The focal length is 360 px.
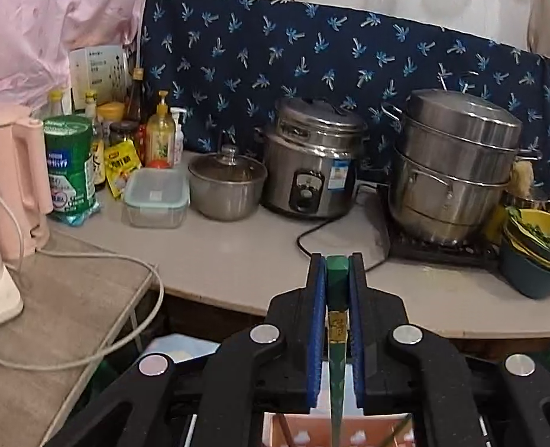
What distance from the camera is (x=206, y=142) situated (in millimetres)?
1155

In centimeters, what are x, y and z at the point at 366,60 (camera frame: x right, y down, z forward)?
(24.7, -45.4, 91.6)

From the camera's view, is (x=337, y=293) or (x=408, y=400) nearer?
(x=408, y=400)

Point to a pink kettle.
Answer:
[18, 187]

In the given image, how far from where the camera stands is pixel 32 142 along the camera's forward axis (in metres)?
0.464

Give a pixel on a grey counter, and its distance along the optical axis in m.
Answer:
(241,258), 0.722 m

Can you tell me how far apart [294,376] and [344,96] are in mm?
1006

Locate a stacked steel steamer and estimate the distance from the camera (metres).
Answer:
(457, 164), 0.656 metres

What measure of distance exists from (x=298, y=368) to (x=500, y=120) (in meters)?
0.724

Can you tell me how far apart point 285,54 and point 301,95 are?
12.8 centimetres

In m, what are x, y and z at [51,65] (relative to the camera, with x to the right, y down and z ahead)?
(-0.565, -0.348, 0.706)

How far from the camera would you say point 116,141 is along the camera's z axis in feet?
2.804

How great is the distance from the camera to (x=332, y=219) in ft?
2.941

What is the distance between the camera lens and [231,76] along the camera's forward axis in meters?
1.028

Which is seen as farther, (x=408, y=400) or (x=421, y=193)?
(x=421, y=193)

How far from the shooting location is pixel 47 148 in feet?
2.004

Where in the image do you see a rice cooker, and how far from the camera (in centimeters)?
[315,167], 80.0 centimeters

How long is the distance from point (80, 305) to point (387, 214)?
699 mm

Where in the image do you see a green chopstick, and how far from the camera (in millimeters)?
(337, 353), 118 millimeters

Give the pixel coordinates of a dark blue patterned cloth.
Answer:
(336, 63)

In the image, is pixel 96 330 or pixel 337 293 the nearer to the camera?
pixel 337 293

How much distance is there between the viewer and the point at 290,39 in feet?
3.049

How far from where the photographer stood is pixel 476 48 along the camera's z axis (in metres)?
0.839
